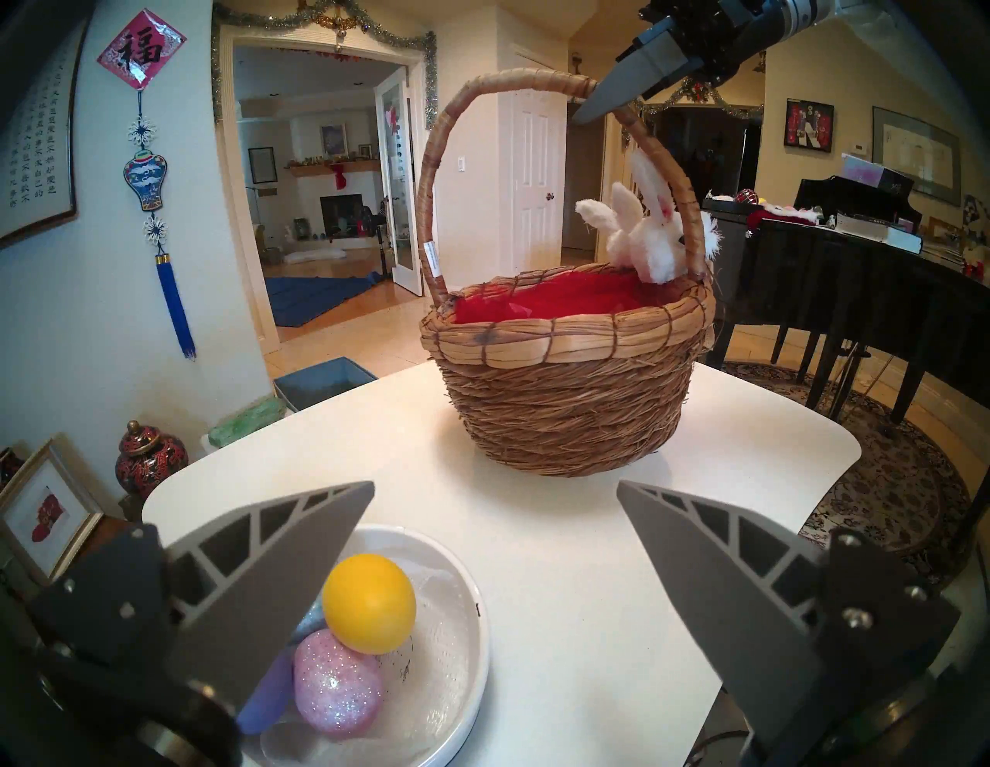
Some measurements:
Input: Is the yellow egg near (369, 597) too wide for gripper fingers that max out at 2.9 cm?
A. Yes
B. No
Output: A
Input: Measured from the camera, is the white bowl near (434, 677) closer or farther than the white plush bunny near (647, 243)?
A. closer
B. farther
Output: A
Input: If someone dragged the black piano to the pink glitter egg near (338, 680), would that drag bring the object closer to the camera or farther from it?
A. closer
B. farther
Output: A
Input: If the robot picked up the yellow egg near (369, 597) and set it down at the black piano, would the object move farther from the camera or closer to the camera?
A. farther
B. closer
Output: A
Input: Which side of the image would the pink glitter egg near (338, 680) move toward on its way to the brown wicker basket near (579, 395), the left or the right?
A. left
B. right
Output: B
